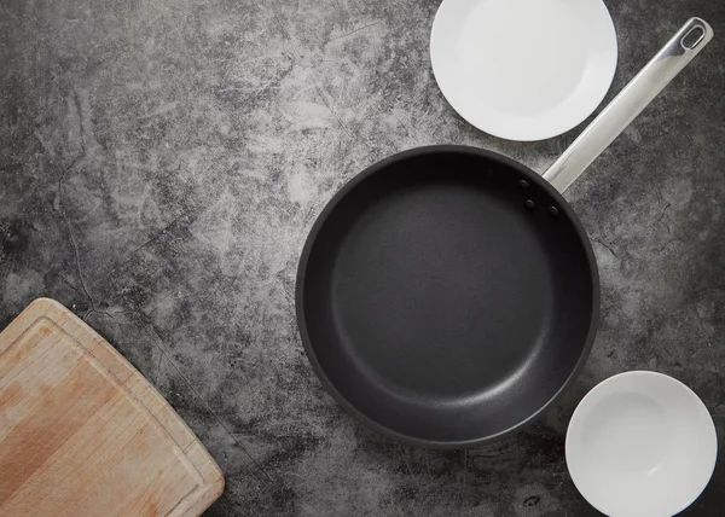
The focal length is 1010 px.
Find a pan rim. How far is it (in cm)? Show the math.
Location: (343, 196)
Edge pixels: (307, 353), (585, 232)
Span in the image = sqrt((585 - 307)^2 + (353 - 232)^2) = 303 px
Actual span: about 27.2 cm
Distance = focal length * actual span / span in the image = 1010 * 27.2 / 303 = 90.7 cm
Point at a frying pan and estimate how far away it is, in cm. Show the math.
Location: (463, 279)
Edge pixels: (343, 406), (706, 25)
Span in the image = sqrt((706 - 343)^2 + (406 - 25)^2) = 526 px
Actual span: about 50.0 cm
Distance = focal length * actual span / span in the image = 1010 * 50.0 / 526 = 96.0 cm
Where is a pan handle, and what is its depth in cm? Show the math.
Location: (630, 103)
Edge pixels: (551, 184), (706, 22)
Span in the image = sqrt((706 - 551)^2 + (184 - 22)^2) = 224 px
Actual span: about 20.4 cm
Distance = focal length * actual span / span in the image = 1010 * 20.4 / 224 = 92.0 cm
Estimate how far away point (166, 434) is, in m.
0.939
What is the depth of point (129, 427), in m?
0.939
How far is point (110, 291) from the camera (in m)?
1.013
